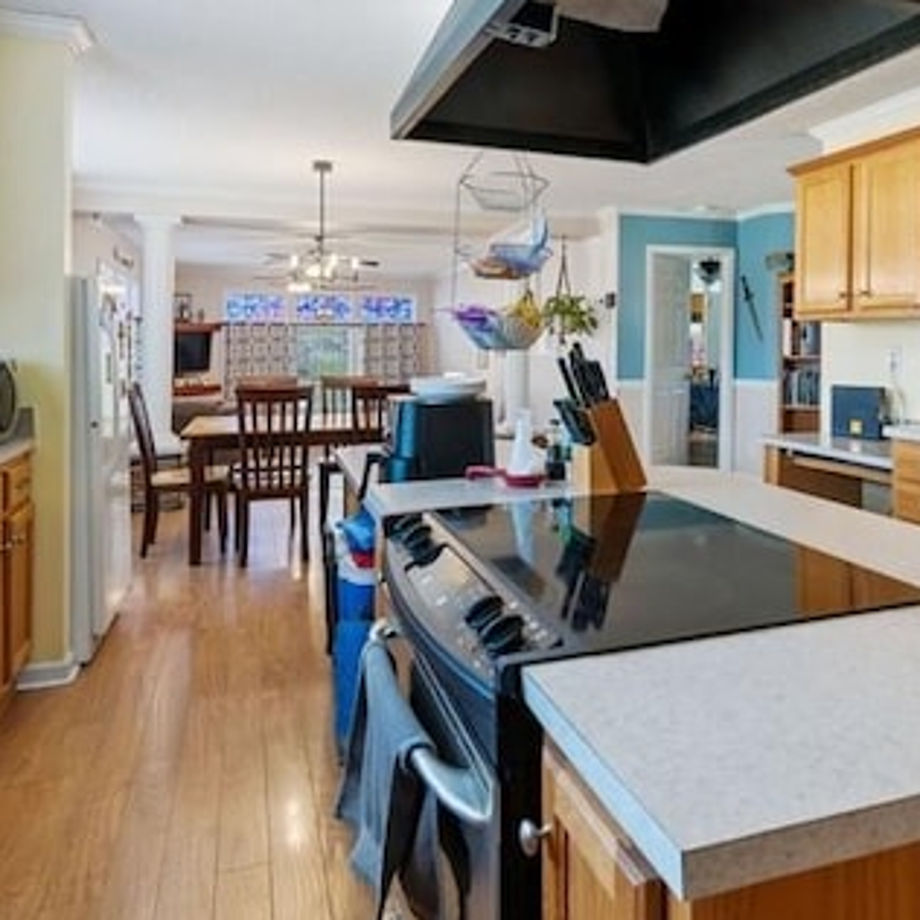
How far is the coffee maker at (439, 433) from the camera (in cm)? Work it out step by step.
Opposite edges: (388, 439), (494, 438)
Physical span ≈ 27.7 cm
Apparent span = sqrt((494 - 388)^2 + (439 - 438)^2) = 106 px
Focal length ≈ 850 px
Distance from the camera = focal length * physical span / apparent span = 850 * 27.7 / 106 = 222.1 cm
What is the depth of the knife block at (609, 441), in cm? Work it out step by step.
Opposite edges: (597, 402), (621, 494)
Physical span ≈ 21.4 cm
Apparent span = sqrt((621 - 597)^2 + (494 - 402)^2) = 95 px
Distance from the camera = focal length * physical span / apparent span = 850 * 21.4 / 95 = 191.5 cm
